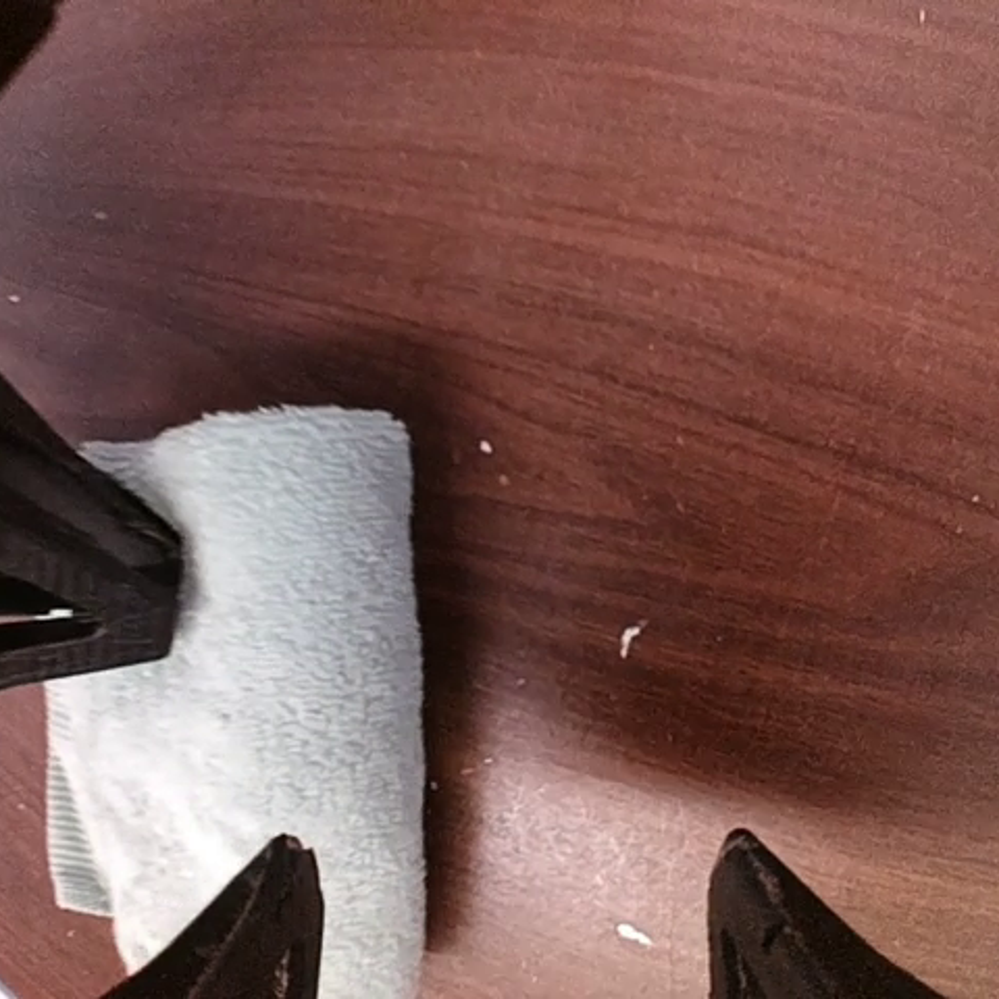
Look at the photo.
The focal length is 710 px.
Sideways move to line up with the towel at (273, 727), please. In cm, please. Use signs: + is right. -4.3
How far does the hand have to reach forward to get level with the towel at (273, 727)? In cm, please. 3.0
